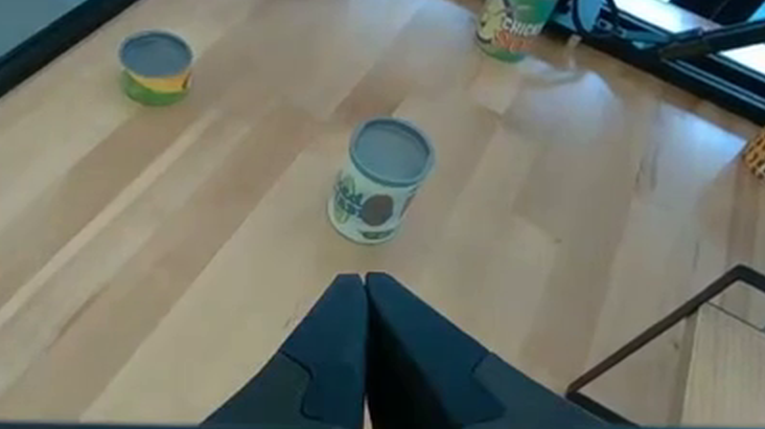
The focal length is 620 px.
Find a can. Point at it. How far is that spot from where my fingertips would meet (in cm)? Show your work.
Where the fingertips would meet: at (356, 300), depth ≈ 11.0 cm
Can: at (390, 165), depth ≈ 46.5 cm
Ahead = object depth - fingertip depth = 46.5 - 11.0 = 35.5 cm
Right of the fingertips ≈ 5.8 cm
Down from the fingertips ≈ -3.9 cm
Total distance = sqrt(ahead^2 + right^2 + down^2) = sqrt(35.5^2 + 5.8^2 + (-3.9)^2) = 36.2 cm
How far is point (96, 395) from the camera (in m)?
0.401
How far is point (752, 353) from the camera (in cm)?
32.4
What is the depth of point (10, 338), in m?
0.414
